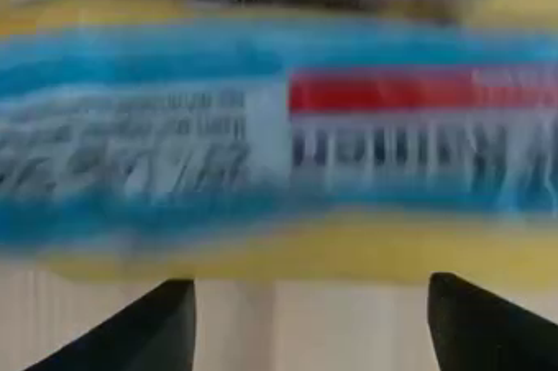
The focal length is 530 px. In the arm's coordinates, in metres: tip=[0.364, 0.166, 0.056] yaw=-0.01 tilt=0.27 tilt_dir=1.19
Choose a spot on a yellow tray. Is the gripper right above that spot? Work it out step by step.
Yellow tray: pixel (289, 251)
Spot straight below the gripper: (282, 240)
Offset right in the image: about 0.002 m
Offset up in the image: about -0.004 m
Image right, in the arm's axes = (cos(yaw), sin(yaw)) = (cos(-0.01), sin(-0.01)) = (1.000, -0.010)
Image up, in the arm's axes = (-sin(yaw), cos(yaw)) = (0.010, 1.000)
Move = offset right * image right + offset up * image up = 0.002 * (1.000, -0.010) + (-0.004) * (0.010, 1.000) = (0.002, -0.004) m
Target = tip + move = (0.364, 0.166) + (0.002, -0.004) = (0.366, 0.162) m
Distance to move = sqrt(0.002^2 + (-0.004)^2) = 0.004 m
Lined up (within 0.02 m)? 0.004 < 0.02, so yes
